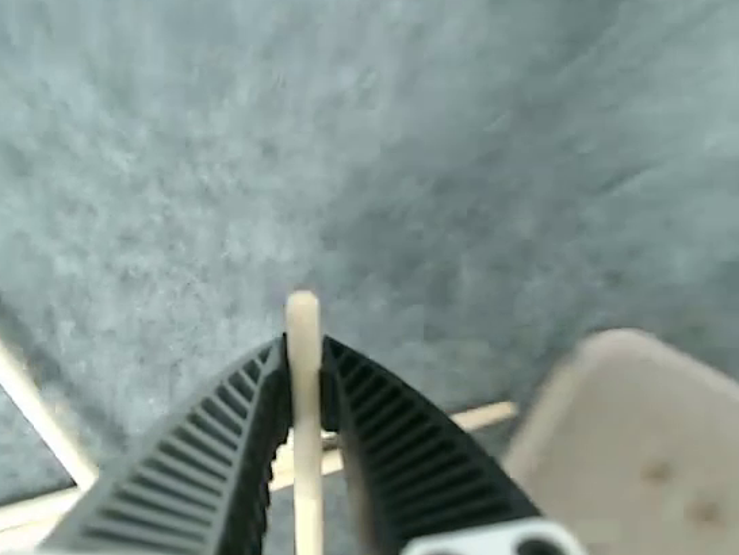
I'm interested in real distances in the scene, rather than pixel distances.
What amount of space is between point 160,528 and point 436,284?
0.098 m

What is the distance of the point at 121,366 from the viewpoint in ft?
0.501

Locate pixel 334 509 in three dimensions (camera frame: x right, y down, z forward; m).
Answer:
(-0.010, 0.066, 0.172)

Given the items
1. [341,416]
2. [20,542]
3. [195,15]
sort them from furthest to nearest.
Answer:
[20,542]
[195,15]
[341,416]

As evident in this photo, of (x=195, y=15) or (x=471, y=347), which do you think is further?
(x=471, y=347)

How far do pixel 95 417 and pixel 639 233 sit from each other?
151 mm

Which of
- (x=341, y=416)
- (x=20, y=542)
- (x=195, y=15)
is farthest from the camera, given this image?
(x=20, y=542)

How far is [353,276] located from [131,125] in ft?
0.208

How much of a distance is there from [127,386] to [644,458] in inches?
4.98

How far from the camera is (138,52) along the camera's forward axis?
5.28 inches

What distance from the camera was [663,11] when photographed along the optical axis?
15.1cm

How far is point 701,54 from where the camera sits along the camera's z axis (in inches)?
6.13

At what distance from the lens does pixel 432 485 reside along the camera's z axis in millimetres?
90

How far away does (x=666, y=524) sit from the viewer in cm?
12.9

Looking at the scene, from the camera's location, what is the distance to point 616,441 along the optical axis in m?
0.153

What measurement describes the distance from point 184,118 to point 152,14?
0.073 feet

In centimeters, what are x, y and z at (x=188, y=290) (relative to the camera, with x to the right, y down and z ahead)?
(-4.5, 0.3, 15.1)

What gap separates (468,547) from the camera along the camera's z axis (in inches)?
2.94

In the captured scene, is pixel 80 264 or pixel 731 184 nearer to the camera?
pixel 80 264

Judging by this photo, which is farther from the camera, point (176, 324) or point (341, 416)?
point (176, 324)

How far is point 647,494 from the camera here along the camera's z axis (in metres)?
0.137

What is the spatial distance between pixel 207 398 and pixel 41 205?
68 millimetres

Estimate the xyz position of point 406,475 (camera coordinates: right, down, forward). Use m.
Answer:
(0.006, 0.030, 0.092)
